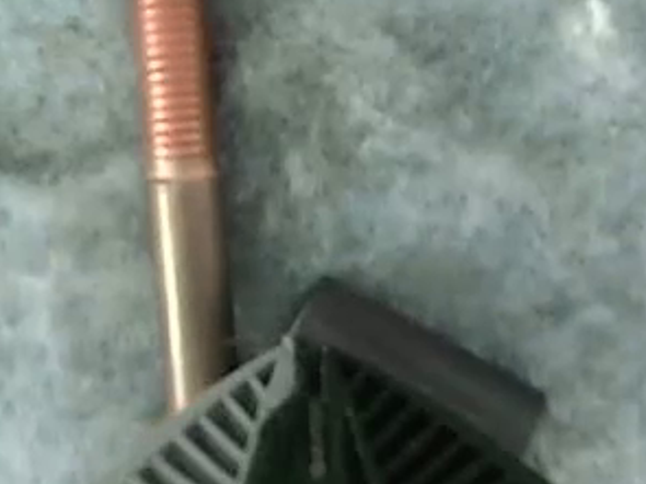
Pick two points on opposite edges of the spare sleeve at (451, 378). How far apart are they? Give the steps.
Real span: about 3.5 cm
Endpoints: (305, 300), (537, 425)
Span in pixels = sqrt((537 - 305)^2 + (425 - 300)^2) = 264 px
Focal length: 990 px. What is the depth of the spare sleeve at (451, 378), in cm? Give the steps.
Depth = focal length * real span / span in pixels = 990 * 3.5 / 264 = 13.1 cm
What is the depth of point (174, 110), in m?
0.12
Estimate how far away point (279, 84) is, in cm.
12.5
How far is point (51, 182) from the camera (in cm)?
12.8
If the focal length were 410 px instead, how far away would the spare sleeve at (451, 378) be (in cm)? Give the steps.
Depth = focal length * real span / span in pixels = 410 * 3.5 / 264 = 5.4 cm
